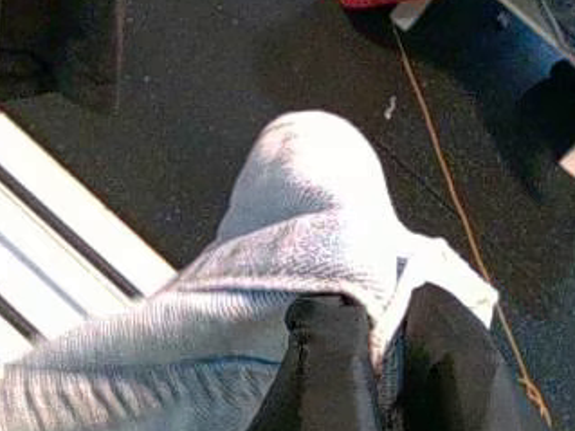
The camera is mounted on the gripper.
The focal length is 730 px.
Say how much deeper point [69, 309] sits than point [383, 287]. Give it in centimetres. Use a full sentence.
Relative to the camera, point [69, 309] is deeper than point [383, 287] by 75.4 cm.
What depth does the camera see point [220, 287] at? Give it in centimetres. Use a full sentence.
Point [220, 287] sits 11.8 cm from the camera.
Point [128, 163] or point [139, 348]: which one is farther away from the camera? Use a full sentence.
As for point [128, 163] and point [139, 348], the farther away is point [128, 163].
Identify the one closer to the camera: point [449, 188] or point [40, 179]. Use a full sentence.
Looking at point [449, 188] and point [40, 179], the camera sits closer to point [40, 179].
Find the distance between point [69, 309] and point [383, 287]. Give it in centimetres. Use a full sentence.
The distance separating point [69, 309] and point [383, 287] is roughly 80.7 cm.
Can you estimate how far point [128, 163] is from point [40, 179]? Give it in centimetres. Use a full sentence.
In the real scene, point [40, 179] and point [128, 163] are separated by 11.6 cm, point to point.
